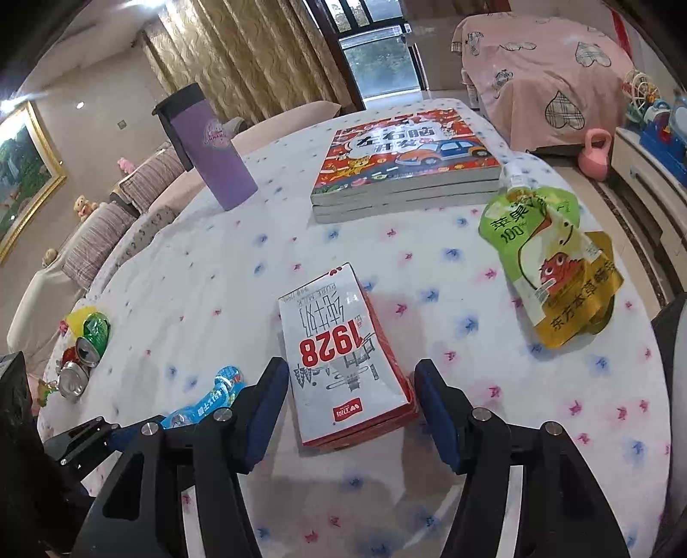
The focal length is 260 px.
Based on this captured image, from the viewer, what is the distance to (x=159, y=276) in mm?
307

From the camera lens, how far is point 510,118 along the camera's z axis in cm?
81.7

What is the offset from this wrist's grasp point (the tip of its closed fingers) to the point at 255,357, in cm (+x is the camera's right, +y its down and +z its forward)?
(-6.4, 0.6, 3.7)

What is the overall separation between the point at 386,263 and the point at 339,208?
7.1 cm

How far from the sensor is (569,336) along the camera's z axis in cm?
8.7

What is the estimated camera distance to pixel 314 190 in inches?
8.53

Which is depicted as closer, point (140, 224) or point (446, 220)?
point (446, 220)

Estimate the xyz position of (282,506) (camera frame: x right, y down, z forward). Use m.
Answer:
(-0.034, 0.108, 0.099)

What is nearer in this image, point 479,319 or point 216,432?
point 216,432

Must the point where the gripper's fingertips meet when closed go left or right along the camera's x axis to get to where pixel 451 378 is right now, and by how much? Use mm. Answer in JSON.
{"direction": "right", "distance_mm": 49}

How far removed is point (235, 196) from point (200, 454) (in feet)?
1.151

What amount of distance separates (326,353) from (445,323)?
66mm

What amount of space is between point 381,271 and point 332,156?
0.527 ft

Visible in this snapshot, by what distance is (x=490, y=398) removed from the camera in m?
0.104

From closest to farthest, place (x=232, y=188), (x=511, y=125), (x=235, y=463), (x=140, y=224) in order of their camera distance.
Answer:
(x=235, y=463) → (x=232, y=188) → (x=511, y=125) → (x=140, y=224)

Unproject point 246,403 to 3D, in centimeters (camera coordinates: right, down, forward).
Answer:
(-3.7, 3.9, 8.4)

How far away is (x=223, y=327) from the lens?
0.637 ft

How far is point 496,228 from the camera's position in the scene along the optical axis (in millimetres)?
153

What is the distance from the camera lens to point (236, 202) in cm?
33.6

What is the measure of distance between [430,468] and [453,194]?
0.187m

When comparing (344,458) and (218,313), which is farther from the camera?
(218,313)

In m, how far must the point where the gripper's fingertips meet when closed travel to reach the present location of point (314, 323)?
0.028

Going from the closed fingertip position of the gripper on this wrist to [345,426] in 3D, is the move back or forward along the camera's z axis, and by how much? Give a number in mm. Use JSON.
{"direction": "back", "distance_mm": 34}

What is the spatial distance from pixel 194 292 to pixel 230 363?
117 millimetres

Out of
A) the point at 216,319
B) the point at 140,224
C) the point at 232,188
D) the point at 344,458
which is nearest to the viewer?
the point at 344,458

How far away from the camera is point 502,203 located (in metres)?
0.160

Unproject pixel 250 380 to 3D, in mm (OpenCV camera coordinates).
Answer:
(-63, 56, 155)
